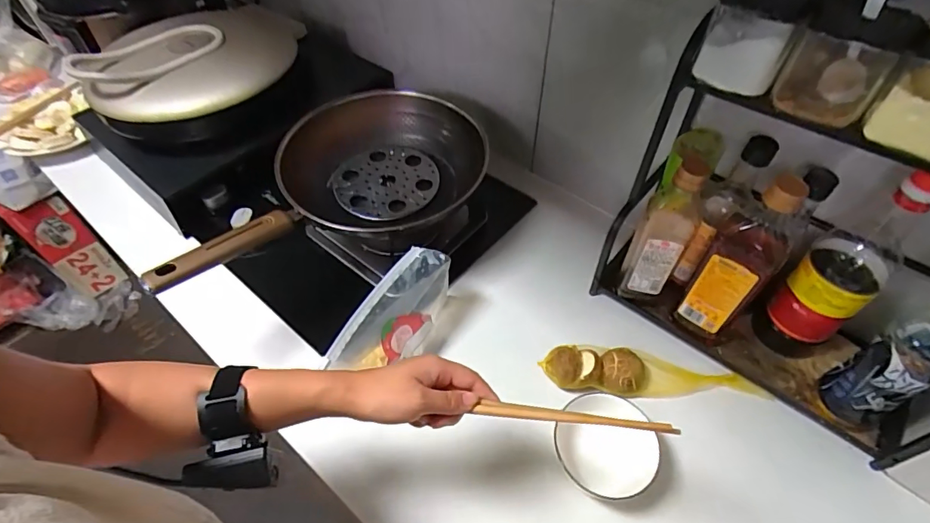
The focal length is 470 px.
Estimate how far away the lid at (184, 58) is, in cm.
81.4
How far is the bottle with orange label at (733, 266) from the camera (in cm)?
57.8
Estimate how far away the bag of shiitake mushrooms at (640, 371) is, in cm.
62.0
